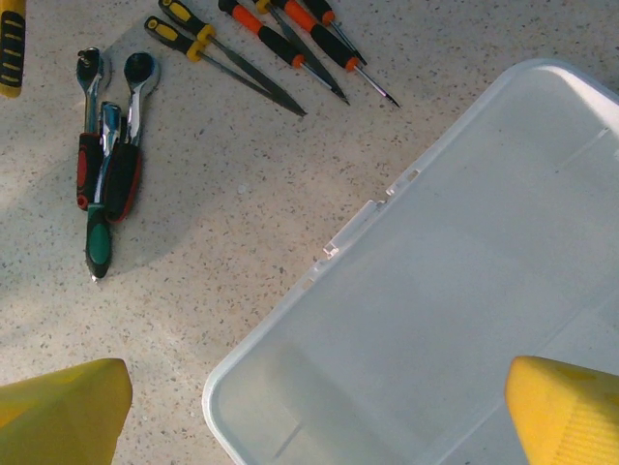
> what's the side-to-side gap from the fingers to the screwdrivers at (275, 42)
0.031 metres to the left
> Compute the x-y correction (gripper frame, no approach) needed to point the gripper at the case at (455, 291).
0.093 metres to the right and 0.071 metres down
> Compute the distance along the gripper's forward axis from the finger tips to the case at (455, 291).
about 0.140 metres
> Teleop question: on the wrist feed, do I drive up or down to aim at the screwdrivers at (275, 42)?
up
